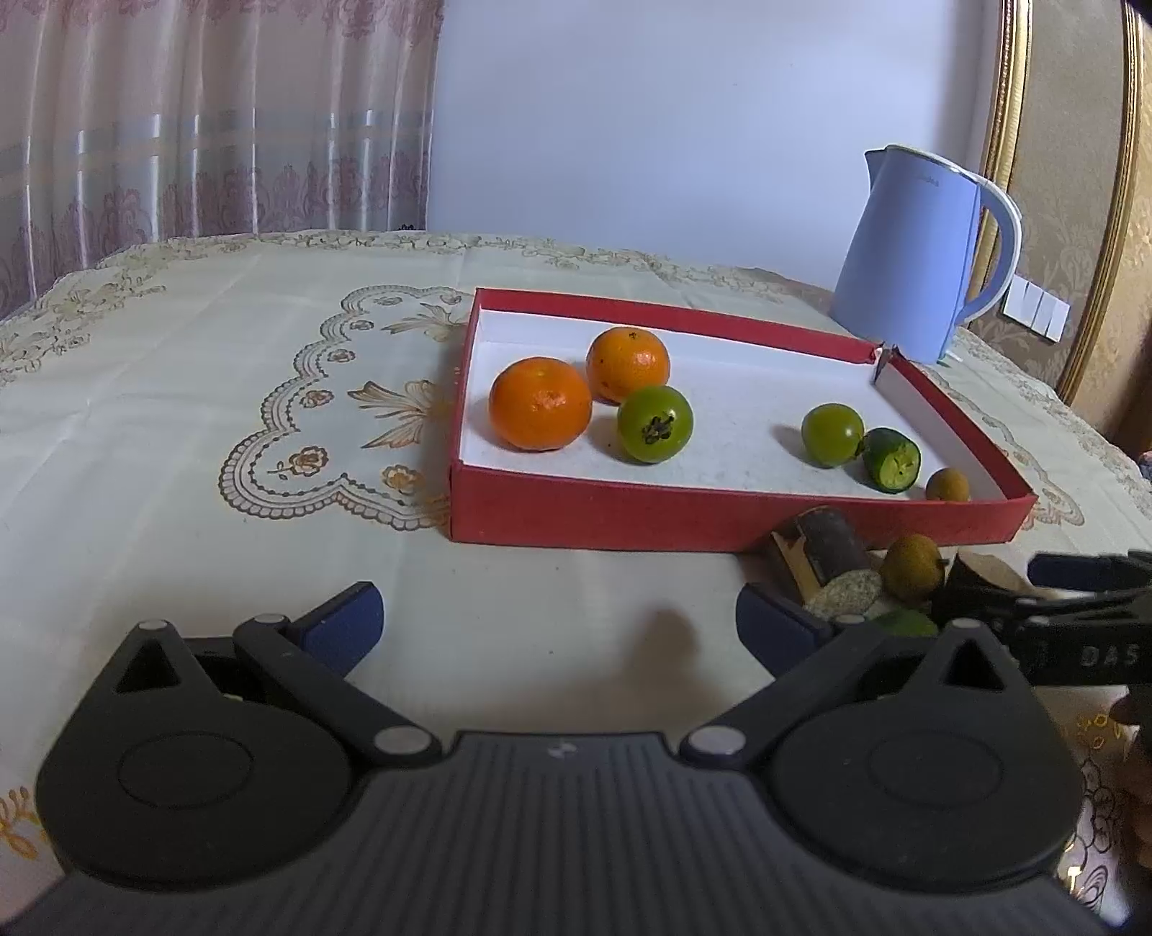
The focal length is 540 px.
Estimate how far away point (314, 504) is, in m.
0.192
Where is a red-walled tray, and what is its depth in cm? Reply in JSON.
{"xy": [749, 378], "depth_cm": 34.4}
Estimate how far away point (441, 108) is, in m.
1.076
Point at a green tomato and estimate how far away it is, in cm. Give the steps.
Pixel: (654, 420)
Opposite edges: (620, 437), (691, 409)
Span in the image = √((691 - 620)² + (437 - 409)²) = 76 px
True span ≈ 3.4 cm
Depth = focal length · true span / span in the image = 540 · 3.4 / 76 = 24.2 cm
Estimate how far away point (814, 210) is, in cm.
97.3
